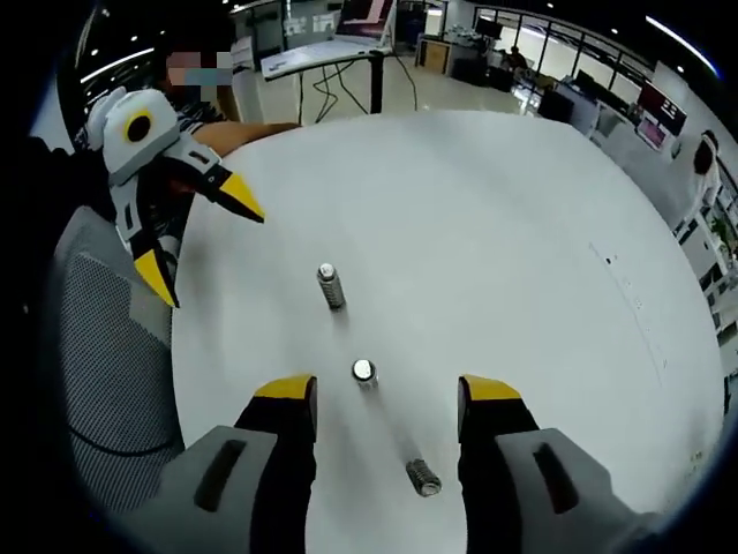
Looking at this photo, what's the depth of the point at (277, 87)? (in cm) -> Looks like 264.9 centimeters.
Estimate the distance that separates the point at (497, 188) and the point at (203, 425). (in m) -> Looks like 0.475 meters.
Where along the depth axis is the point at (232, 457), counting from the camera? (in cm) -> I'd say 4.5 centimeters.
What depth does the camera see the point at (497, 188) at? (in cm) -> About 32.6 centimeters from the camera.
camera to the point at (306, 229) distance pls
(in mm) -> It's 276 millimeters away.
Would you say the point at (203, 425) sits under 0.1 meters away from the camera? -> no
